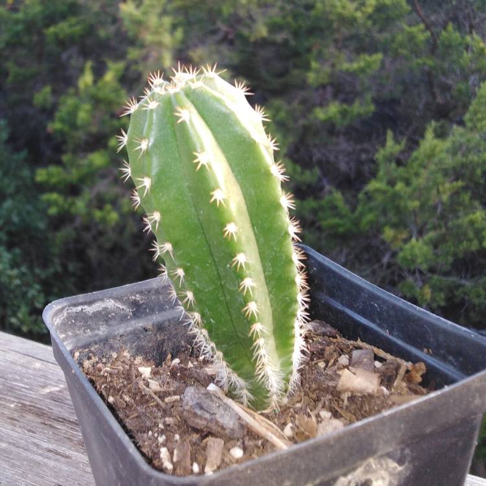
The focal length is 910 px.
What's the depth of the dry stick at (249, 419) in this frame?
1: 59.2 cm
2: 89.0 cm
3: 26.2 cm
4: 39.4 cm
3: 26.2 cm
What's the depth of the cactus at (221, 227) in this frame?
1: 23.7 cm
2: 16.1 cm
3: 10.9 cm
1: 23.7 cm
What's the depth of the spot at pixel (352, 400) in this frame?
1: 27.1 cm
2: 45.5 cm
1: 27.1 cm
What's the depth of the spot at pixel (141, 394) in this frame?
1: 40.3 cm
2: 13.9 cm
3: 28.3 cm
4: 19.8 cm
3: 28.3 cm
